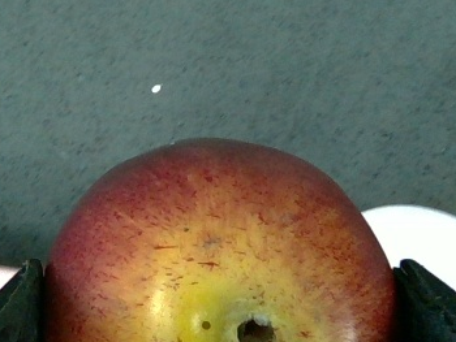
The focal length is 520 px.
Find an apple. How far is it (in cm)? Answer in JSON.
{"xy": [222, 297], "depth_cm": 8.4}
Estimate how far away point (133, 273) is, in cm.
8.6
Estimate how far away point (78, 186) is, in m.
0.282
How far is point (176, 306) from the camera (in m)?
0.083
